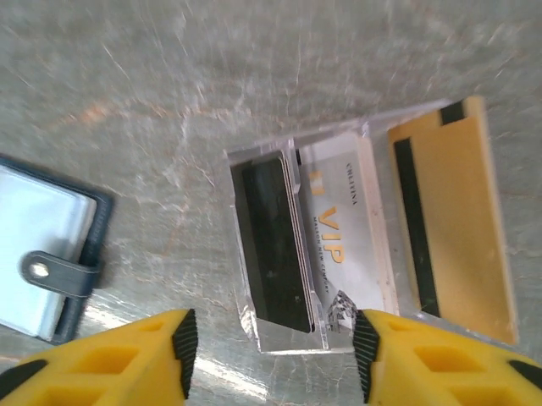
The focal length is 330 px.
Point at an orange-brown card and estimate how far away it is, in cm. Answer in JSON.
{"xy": [452, 221], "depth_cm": 13.6}
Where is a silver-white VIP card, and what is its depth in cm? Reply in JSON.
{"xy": [343, 237], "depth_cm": 15.1}
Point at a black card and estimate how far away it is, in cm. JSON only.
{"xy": [273, 249], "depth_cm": 16.6}
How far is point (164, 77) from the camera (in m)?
0.207
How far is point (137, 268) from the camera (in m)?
0.212
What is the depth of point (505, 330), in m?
0.121
